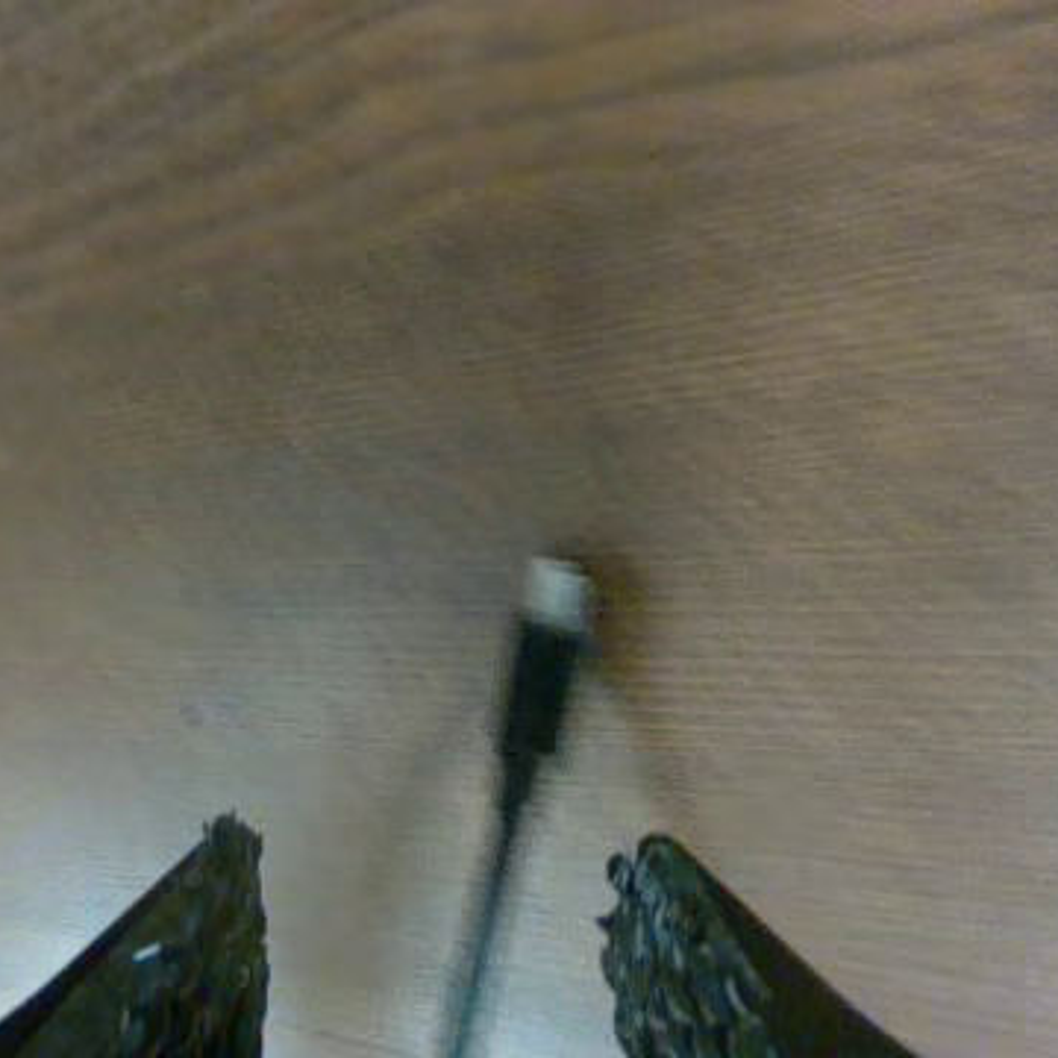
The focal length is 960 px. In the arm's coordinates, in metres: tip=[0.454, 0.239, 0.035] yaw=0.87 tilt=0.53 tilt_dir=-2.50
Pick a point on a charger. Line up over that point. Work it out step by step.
Charger: at (536, 700)
Spot straight below the gripper: (617, 692)
Error right in the image ≈ -0.007 m
Error up in the image ≈ 0.002 m
Image right, in the arm's axes = (cos(yaw), sin(yaw)) = (cos(0.87), sin(0.87)) = (0.645, 0.764)
Image up, in the arm's axes = (-sin(yaw), cos(yaw)) = (-0.764, 0.645)
Move = error right × image right + error up × image up = -0.007 × (0.645, 0.764) + 0.002 × (-0.764, 0.645) = (-0.006, -0.004) m
Goal = tip + move = (0.454, 0.239) + (-0.006, -0.004) = (0.448, 0.235) m
Distance to move = √((-0.006)² + (-0.004)²) = 0.007 m
Lined up already (within 0.02 m)? 0.007 < 0.02, so yes
